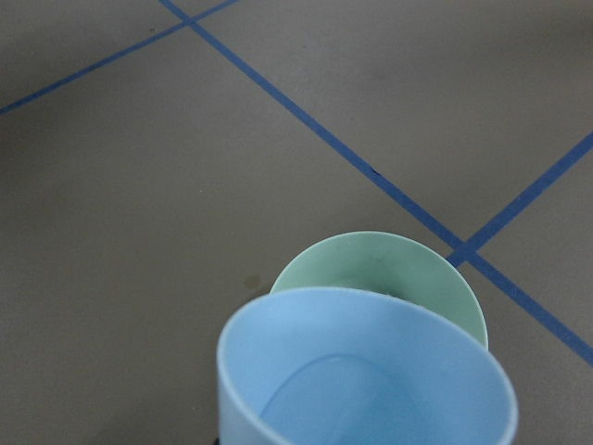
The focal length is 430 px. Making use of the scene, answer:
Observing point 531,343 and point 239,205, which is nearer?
point 531,343

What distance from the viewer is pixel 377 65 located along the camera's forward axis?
406 mm

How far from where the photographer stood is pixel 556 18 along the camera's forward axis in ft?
1.38

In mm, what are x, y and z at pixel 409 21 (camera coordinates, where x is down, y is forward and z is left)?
(-204, 437, -115)

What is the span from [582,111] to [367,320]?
31.7 cm

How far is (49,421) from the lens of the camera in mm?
261

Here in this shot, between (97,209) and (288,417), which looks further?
(97,209)

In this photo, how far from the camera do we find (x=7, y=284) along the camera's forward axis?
31.6 centimetres

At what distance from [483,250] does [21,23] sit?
1.835ft

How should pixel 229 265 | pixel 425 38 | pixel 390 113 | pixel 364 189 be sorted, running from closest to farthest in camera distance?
pixel 229 265 → pixel 364 189 → pixel 390 113 → pixel 425 38

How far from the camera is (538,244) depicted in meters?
0.29

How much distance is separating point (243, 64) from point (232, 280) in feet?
0.77

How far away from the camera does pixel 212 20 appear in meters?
0.47

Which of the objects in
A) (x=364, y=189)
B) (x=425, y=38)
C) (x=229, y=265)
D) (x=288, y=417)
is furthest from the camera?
(x=425, y=38)

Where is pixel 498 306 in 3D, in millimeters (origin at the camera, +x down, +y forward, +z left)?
(55, 274, -129)

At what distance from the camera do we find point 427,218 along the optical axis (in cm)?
31.3

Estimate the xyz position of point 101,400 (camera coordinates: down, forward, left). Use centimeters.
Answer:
(11.1, 26.5, 12.1)

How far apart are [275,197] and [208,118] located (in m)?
0.11

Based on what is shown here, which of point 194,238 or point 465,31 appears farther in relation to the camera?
point 465,31

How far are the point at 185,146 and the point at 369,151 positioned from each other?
15.8cm

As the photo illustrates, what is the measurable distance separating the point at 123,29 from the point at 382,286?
0.41 metres

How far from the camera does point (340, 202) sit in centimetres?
32.7

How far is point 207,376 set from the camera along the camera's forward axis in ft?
0.88
